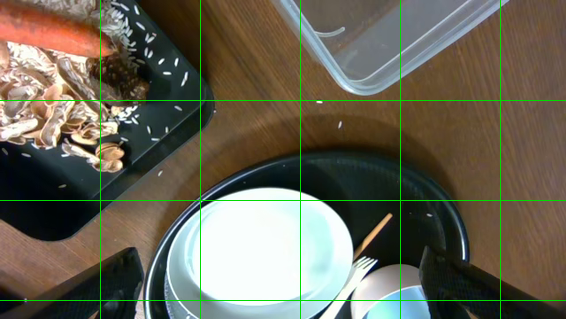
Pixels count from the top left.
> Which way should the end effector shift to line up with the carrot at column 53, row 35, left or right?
left
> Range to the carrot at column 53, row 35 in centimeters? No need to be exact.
18
